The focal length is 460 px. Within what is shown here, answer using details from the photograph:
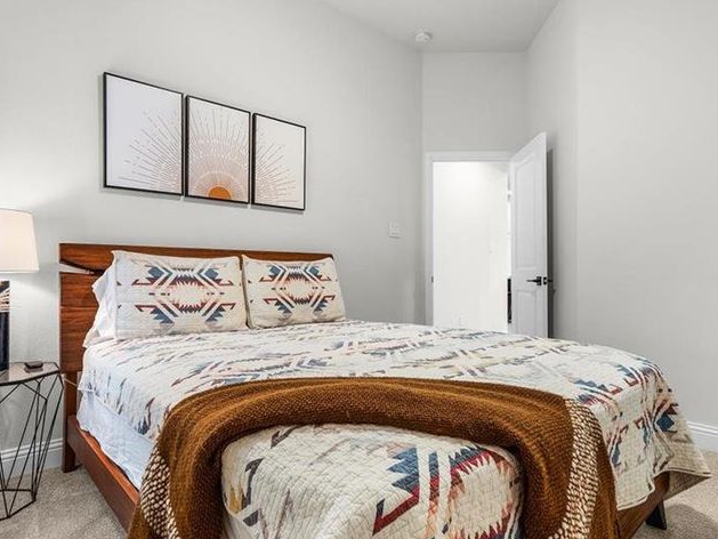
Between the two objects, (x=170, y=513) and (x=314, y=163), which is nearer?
(x=170, y=513)

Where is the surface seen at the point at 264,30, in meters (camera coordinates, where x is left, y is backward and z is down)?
(0.64, -3.18, -1.63)

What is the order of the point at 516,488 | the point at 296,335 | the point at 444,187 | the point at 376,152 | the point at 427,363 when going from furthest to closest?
the point at 444,187 > the point at 376,152 > the point at 296,335 > the point at 427,363 > the point at 516,488

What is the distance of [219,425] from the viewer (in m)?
0.91

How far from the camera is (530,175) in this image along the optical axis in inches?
147

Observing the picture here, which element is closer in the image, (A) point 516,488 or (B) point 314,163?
(A) point 516,488

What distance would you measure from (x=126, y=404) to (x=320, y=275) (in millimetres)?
1523

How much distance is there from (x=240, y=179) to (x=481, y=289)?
12.4 ft

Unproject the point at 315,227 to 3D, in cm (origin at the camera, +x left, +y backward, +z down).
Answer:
(32, -347, -31)

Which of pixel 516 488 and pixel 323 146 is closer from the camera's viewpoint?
pixel 516 488

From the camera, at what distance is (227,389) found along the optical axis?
3.76 feet

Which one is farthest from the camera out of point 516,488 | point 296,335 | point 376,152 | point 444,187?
point 444,187

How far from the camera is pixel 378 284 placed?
12.8ft

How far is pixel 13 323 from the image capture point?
2.24m

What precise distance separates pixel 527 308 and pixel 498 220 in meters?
2.28

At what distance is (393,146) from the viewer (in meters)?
4.03

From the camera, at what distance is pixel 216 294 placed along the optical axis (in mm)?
2353

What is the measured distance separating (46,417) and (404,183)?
9.98 ft

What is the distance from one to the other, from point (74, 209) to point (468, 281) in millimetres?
4483

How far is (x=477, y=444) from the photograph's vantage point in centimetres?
85

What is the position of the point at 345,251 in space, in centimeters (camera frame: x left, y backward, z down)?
(10, -366, -14)

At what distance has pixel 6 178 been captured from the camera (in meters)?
2.22

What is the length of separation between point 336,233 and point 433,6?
190cm
